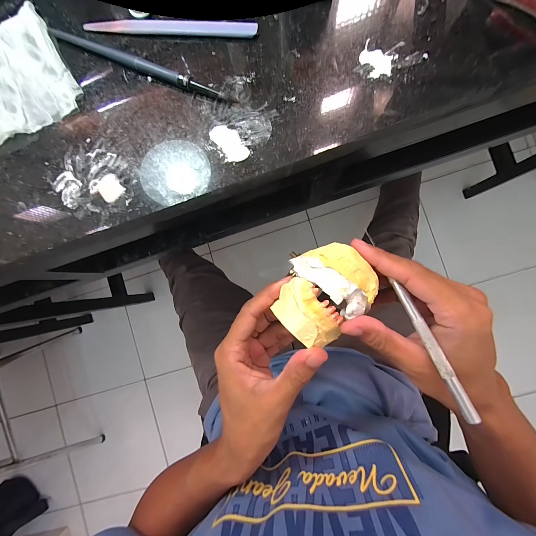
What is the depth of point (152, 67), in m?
0.18
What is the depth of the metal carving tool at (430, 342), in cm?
17.2
